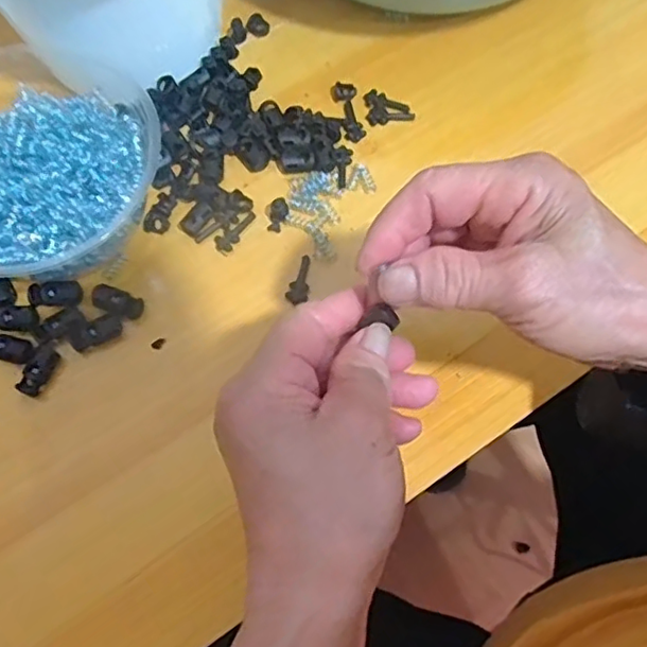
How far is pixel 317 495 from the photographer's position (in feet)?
0.66

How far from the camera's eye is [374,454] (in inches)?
8.28

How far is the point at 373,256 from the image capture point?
0.24m

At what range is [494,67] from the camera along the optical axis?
41.9cm

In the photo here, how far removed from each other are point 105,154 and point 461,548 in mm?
660

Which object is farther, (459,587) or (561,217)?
(459,587)

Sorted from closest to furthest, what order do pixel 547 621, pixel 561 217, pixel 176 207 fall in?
pixel 561 217 < pixel 547 621 < pixel 176 207

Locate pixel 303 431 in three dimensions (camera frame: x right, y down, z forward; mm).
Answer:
(-7, 36, 211)

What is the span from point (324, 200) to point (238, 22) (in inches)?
5.47

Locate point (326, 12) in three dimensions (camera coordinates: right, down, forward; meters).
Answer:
(0.002, -0.211, 0.430)

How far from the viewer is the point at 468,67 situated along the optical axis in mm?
419

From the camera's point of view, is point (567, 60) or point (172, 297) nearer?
point (172, 297)

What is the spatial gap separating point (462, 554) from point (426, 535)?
0.165 ft

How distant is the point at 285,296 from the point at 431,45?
203 millimetres

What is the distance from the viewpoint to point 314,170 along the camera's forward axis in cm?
38.6

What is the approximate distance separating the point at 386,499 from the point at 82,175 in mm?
250

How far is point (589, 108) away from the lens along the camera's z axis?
414mm

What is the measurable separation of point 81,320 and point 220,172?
11.9cm

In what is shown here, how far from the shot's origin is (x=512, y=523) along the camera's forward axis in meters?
0.82

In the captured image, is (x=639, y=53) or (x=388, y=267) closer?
(x=388, y=267)

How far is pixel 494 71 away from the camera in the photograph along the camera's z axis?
1.375ft

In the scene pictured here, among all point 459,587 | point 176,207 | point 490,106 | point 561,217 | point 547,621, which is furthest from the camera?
point 459,587

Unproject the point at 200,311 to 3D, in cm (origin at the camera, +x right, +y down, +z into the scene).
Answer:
(-6.9, -0.7, 35.9)
